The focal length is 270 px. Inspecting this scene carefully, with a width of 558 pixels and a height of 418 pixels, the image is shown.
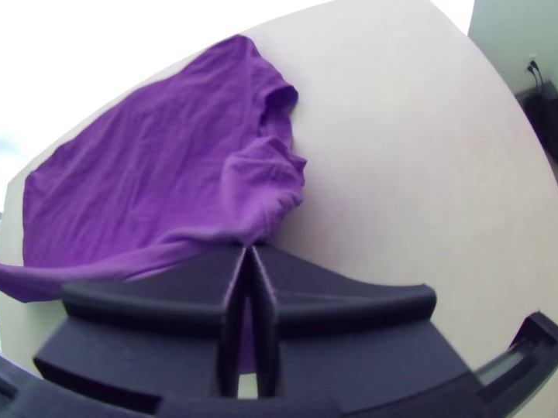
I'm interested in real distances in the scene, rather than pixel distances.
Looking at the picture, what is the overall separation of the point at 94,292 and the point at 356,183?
0.779 ft

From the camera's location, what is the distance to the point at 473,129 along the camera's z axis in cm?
21.9

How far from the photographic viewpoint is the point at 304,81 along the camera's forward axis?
11.49 inches

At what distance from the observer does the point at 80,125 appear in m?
0.434

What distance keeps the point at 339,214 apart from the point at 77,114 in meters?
0.620

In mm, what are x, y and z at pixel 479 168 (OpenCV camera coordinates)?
(203, -33, 209)

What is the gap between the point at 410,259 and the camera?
0.700 feet

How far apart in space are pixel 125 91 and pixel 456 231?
55.7 centimetres

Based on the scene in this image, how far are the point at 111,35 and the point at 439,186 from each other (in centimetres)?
57.2

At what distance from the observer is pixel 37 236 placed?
1.205 ft

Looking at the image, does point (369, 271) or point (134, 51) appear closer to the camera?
point (369, 271)

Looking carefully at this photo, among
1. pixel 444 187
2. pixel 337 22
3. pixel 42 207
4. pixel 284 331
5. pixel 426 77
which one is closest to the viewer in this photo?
pixel 284 331

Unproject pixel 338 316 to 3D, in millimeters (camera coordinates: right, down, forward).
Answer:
(10, 18, 40)

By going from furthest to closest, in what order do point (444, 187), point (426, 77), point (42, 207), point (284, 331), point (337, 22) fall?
point (42, 207)
point (337, 22)
point (426, 77)
point (444, 187)
point (284, 331)

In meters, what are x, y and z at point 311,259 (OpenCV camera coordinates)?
(0.030, 0.047, 0.240)

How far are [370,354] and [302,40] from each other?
1.226 feet

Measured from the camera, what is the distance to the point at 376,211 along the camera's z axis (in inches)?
9.19

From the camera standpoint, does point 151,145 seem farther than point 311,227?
Yes

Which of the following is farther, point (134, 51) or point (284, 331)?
point (134, 51)

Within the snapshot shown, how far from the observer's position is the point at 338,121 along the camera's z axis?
0.266m

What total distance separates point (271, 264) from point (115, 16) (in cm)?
51.6

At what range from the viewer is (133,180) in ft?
1.009

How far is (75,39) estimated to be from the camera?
31.8 cm
